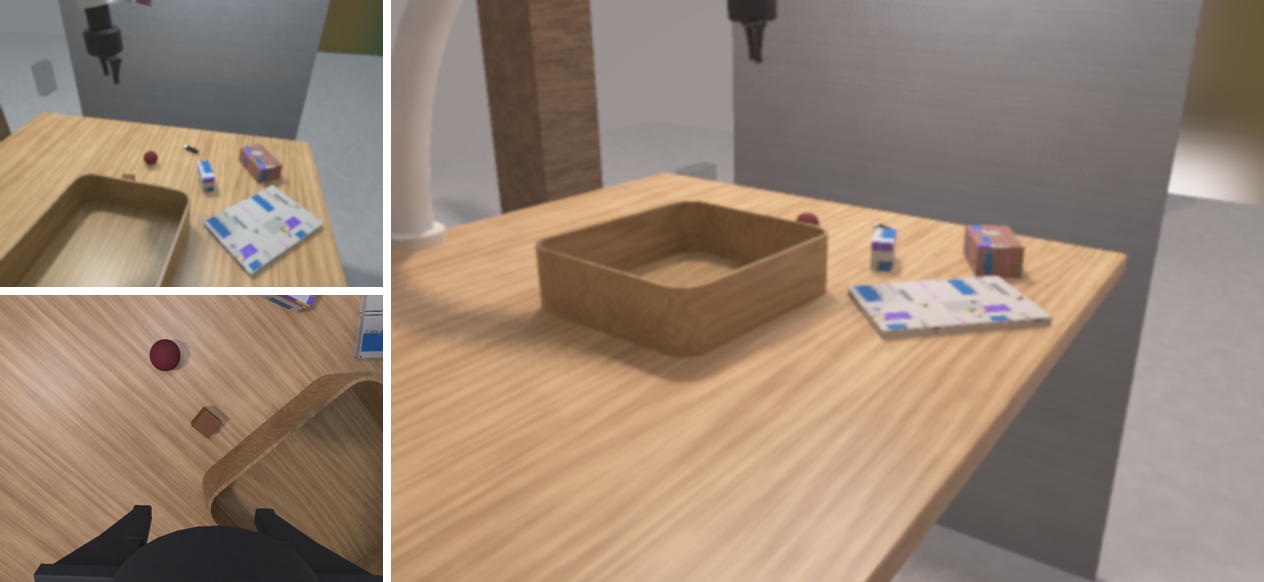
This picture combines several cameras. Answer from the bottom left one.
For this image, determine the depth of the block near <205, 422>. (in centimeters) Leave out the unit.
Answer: 37.8
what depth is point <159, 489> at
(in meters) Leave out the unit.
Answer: 0.431
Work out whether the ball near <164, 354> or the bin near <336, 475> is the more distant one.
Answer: bin
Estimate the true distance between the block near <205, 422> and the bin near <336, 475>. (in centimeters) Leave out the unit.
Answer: 21.8
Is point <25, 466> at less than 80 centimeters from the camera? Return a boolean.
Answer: True
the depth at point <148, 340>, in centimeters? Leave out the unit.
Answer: 37.7
